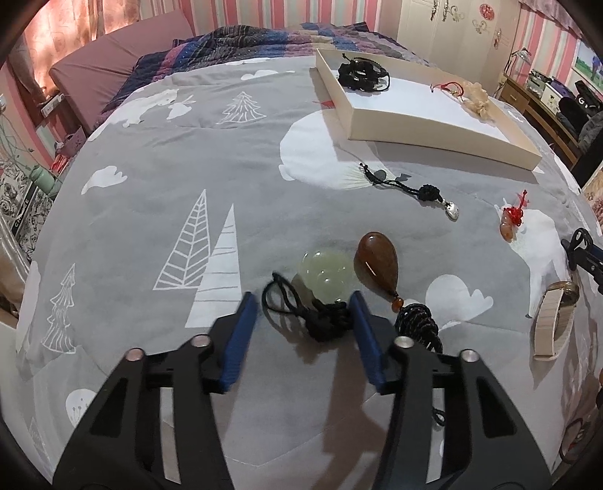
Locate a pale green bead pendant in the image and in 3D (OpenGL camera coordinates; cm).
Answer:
(326, 269), at (1.4, -1.5, -12.3)

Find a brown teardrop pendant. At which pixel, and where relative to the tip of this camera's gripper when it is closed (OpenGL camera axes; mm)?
[376, 261], offset (44, 23, 0)

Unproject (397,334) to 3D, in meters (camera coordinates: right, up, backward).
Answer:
(0.038, -0.037, -0.082)

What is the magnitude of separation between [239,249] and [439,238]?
0.452 feet

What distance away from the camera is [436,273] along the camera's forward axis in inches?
5.27

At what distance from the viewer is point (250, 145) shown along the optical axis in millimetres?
191

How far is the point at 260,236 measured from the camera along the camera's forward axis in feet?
0.474

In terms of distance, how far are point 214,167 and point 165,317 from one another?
122 mm

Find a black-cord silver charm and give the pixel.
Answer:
[450, 211]

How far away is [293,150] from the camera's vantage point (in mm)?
187

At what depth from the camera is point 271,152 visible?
0.186m

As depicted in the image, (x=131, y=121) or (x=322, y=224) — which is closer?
(x=322, y=224)

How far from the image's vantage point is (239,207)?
15.6 centimetres

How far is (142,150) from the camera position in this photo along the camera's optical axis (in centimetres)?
19.4

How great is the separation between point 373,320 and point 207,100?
306mm

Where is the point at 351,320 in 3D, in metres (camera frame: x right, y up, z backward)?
(0.025, -0.039, -0.109)

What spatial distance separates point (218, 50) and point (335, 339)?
1.750m

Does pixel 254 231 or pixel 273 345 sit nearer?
pixel 273 345

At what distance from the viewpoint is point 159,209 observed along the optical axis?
0.154m

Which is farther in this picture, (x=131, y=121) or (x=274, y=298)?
(x=131, y=121)
